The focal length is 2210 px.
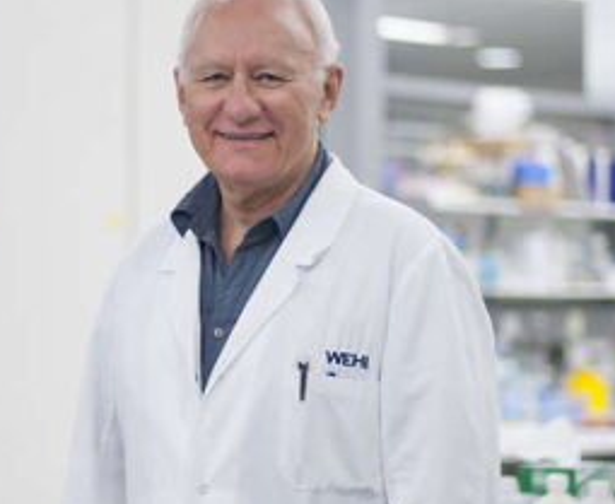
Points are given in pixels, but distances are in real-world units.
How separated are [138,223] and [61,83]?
50cm

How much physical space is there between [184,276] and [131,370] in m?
0.15

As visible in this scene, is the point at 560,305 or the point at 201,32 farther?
the point at 560,305

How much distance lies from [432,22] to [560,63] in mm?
2869

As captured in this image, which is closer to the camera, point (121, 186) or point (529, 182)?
point (121, 186)

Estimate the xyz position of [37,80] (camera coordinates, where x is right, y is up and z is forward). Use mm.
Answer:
(-743, 472, 6061)

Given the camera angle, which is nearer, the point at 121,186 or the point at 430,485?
the point at 430,485

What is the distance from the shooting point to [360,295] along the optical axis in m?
3.00

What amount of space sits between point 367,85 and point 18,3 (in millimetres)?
3149

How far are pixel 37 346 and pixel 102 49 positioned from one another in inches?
34.4

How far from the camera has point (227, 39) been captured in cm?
301

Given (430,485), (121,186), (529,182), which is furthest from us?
(529,182)

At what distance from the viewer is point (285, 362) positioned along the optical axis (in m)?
2.98

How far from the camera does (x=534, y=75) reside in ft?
56.6

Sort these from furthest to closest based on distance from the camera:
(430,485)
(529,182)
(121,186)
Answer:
(529,182)
(121,186)
(430,485)

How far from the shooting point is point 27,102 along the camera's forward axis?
6.03 m

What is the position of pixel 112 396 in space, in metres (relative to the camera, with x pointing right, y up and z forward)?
(-0.28, -0.21, 3.21)

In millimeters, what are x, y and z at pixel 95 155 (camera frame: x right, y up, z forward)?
(-600, 273, 6235)

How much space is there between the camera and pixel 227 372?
3005 millimetres

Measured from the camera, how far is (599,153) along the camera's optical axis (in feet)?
35.6

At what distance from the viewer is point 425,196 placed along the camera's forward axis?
31.8 feet

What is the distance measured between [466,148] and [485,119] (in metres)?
0.28

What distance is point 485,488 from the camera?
2950mm
